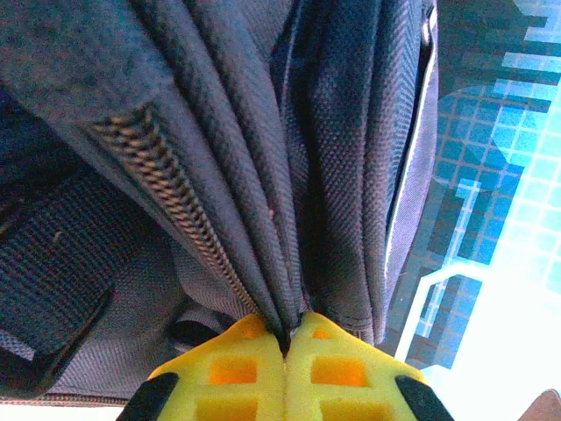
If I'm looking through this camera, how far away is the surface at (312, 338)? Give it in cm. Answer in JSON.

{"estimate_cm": 7.6}

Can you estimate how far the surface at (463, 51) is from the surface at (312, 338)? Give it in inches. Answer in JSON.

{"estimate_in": 26.0}

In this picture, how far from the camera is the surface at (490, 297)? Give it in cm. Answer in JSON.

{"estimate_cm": 57.9}

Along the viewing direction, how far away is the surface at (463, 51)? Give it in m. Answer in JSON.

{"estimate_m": 0.579}

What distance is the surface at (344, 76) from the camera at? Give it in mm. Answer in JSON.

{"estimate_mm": 68}

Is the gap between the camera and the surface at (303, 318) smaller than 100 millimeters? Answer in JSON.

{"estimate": true}

